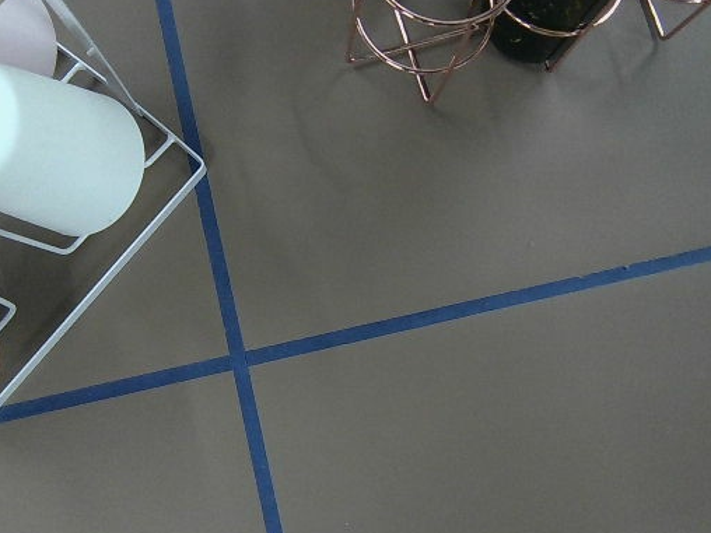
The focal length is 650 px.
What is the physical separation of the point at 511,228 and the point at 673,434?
0.172 meters

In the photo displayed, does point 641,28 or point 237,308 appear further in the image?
point 641,28

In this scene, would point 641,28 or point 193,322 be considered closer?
point 193,322

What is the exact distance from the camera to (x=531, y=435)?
426mm

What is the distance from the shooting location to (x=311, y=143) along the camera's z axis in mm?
437

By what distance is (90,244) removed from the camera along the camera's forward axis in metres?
0.416

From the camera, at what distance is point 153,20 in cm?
43.8

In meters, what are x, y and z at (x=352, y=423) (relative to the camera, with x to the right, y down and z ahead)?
(-0.002, 0.101, 0.417)

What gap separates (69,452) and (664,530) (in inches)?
15.12

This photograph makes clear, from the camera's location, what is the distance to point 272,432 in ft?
1.351

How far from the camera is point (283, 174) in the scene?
17.05 inches

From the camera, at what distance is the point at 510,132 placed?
450mm

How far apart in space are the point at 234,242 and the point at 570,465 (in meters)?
0.262

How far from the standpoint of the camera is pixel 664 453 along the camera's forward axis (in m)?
0.432

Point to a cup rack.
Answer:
[11,218]

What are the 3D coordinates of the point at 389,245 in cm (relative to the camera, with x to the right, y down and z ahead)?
(2.3, -1.4, 43.3)

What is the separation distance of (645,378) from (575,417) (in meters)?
0.055
